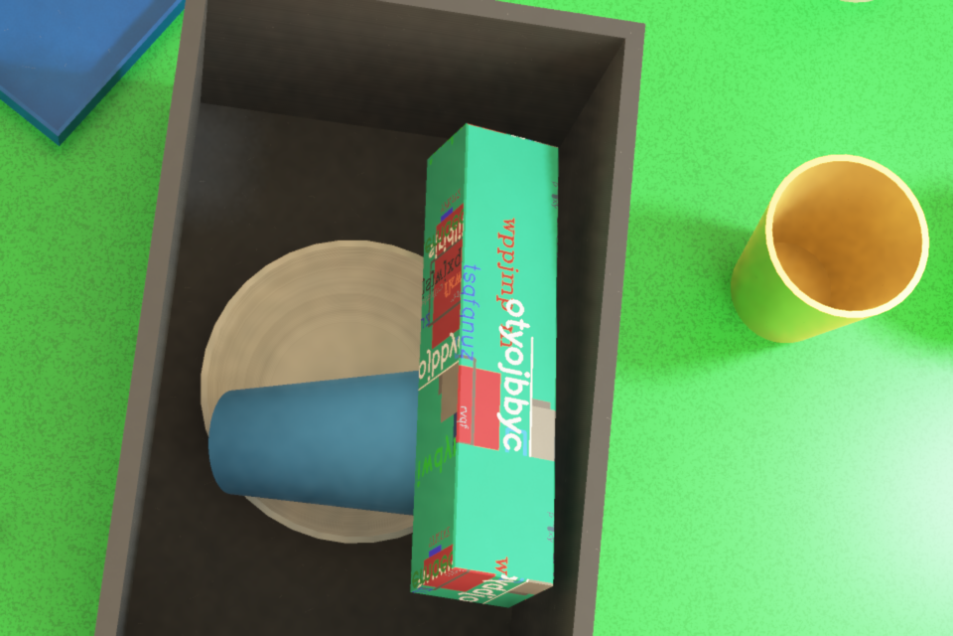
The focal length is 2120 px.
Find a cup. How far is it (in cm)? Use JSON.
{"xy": [321, 442], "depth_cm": 93.9}
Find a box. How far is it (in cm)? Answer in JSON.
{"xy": [487, 371], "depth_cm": 89.0}
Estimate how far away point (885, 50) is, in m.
1.139
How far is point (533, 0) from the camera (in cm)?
111.5
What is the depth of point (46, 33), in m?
1.068
